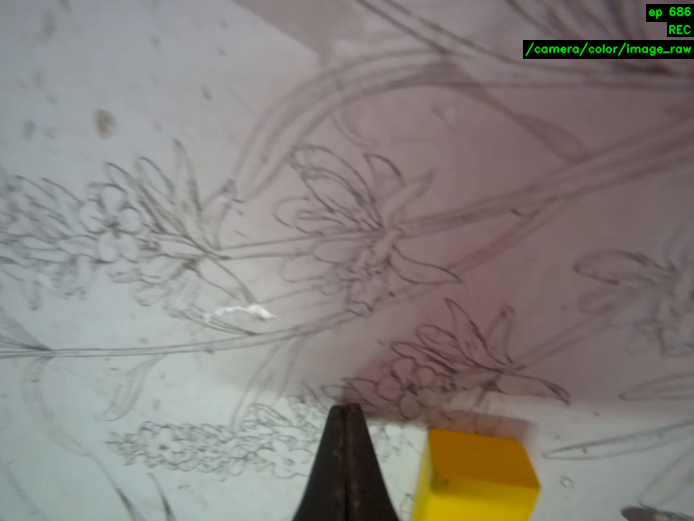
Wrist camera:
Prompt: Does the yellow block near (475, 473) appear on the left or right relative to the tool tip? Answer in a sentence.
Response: In the photo, the yellow block near (475, 473) is found to the right of the gripper.

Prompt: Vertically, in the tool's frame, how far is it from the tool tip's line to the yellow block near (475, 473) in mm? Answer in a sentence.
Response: The TCP, moving up or down in the tool frame to center on the yellow block near (475, 473), needs to go 6 millimeters down.

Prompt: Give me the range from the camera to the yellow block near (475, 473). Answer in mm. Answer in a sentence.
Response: In this image, the depth of the yellow block near (475, 473) is roughly 88 millimeters.

